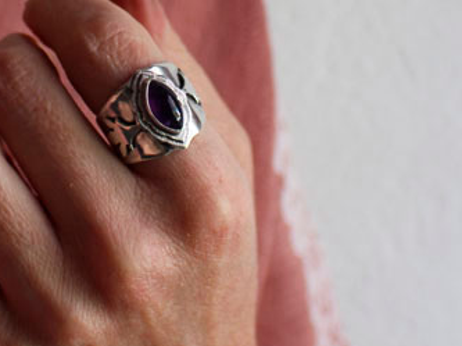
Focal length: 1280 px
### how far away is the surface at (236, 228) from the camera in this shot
0.314 m

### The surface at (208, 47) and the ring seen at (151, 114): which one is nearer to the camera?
the ring seen at (151, 114)

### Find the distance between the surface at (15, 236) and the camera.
0.296 m

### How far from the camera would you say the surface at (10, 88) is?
0.298 m

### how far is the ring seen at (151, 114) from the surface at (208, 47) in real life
0.093 m

